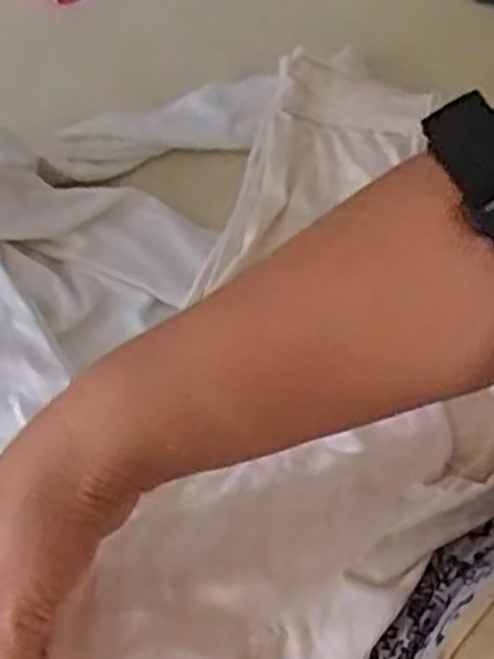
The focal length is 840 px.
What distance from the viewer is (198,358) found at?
0.281m

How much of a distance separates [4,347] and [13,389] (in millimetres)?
28

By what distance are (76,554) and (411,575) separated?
0.155 metres

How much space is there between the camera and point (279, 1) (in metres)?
0.795

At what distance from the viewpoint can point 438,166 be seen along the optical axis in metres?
0.283

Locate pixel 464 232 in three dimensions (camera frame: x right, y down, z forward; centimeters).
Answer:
(6.8, -2.9, 27.1)

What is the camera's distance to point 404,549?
1.179ft

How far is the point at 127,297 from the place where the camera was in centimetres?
57.6

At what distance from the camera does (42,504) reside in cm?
27.8

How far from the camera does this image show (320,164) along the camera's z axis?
0.648 metres

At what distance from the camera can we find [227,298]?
296mm

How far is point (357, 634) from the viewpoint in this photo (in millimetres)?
348

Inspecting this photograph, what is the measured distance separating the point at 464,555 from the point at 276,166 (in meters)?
0.357

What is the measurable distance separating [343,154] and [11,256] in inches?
10.08

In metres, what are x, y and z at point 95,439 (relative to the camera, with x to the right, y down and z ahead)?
(-0.051, 0.037, 0.279)

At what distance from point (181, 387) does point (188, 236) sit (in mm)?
342

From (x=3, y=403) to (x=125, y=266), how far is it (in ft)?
0.415

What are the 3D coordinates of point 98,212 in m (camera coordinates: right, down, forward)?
(-0.103, -0.077, 0.607)
